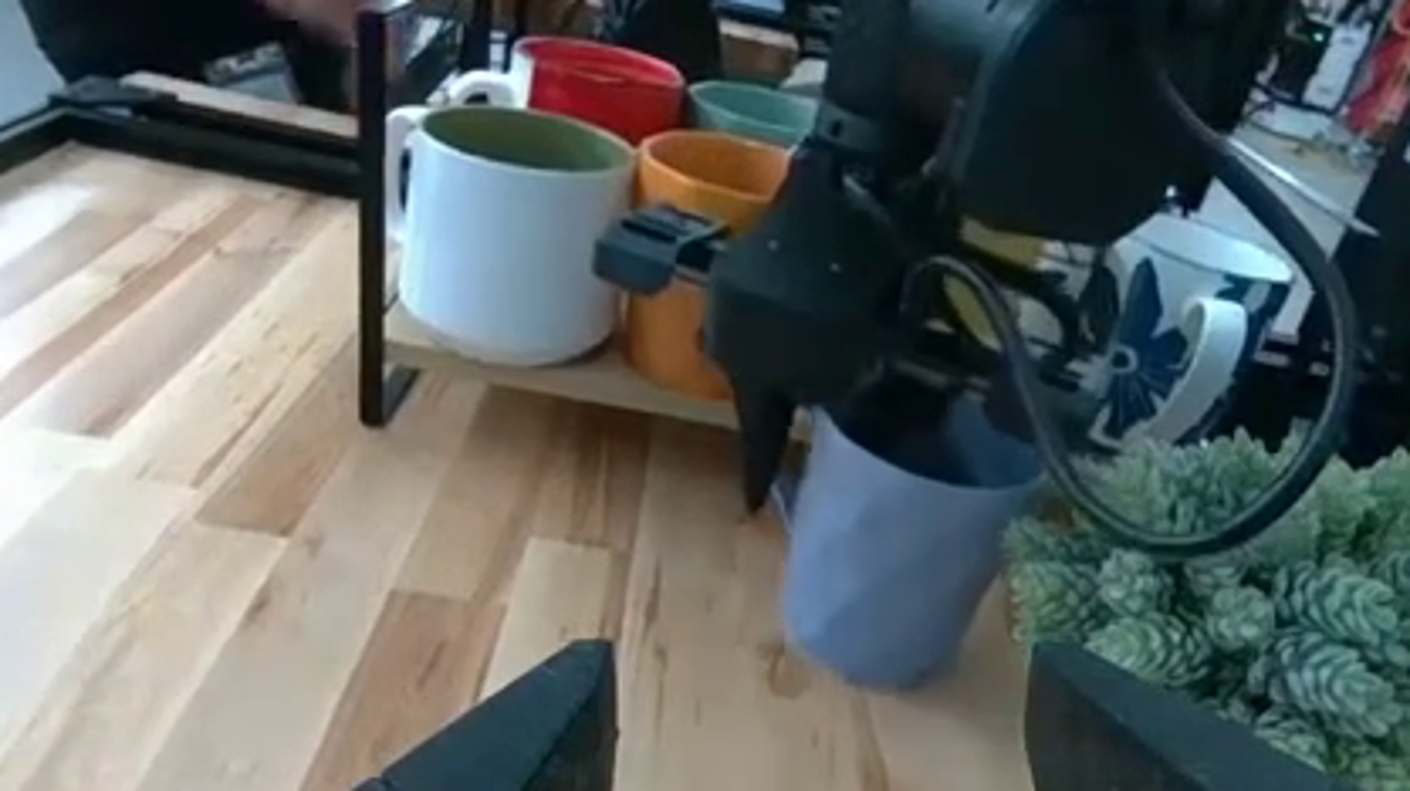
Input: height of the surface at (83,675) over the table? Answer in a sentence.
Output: It's 0.0 centimetres up.
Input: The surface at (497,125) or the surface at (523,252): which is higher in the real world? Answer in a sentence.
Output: It's the surface at (497,125).
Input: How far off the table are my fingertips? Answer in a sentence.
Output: The drop is 19.9 centimetres.
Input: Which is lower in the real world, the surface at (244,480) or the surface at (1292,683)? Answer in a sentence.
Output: It's the surface at (244,480).
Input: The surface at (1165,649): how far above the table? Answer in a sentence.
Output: It's 9.3 centimetres up.
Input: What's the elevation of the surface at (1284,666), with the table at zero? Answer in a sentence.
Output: It's 10.3 centimetres up.
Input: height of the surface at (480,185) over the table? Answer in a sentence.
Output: It's 12.5 centimetres up.
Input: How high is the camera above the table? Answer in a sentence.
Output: The camera is at 27.0 centimetres.
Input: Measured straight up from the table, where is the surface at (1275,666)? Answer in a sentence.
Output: Its height is 10.1 centimetres.
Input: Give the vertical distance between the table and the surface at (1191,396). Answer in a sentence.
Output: It's 10.0 centimetres up.
